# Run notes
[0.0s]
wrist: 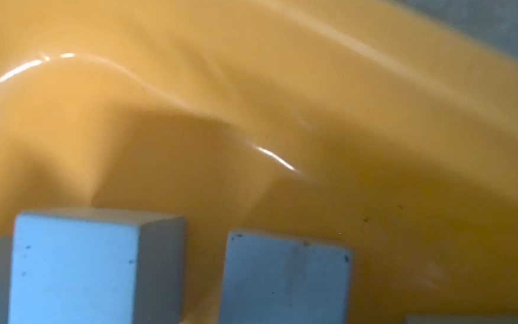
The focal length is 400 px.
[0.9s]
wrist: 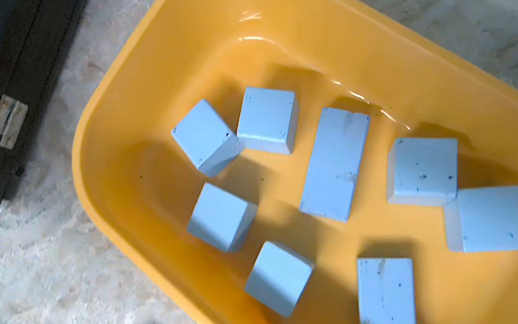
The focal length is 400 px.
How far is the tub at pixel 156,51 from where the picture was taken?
around 24.3 cm
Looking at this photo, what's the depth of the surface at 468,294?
around 22.9 cm
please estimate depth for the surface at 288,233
around 25.2 cm
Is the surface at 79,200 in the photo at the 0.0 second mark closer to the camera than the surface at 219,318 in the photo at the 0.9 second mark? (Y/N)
Y
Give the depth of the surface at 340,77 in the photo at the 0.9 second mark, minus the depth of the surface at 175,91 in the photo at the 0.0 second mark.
15.6 cm
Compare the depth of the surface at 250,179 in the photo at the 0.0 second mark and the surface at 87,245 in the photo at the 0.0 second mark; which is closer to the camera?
the surface at 87,245 in the photo at the 0.0 second mark
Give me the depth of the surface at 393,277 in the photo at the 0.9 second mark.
around 22.3 cm
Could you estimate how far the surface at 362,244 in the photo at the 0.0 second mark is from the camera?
around 9.9 cm
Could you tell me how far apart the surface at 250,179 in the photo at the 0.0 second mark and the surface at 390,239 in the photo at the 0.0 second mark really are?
around 3.7 cm
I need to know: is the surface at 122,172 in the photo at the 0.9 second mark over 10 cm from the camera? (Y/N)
Y
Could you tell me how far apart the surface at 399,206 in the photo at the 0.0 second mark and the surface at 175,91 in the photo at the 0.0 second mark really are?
around 6.1 cm
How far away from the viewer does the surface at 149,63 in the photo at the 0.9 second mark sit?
around 24.3 cm
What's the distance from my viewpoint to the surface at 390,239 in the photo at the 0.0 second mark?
around 9.8 cm
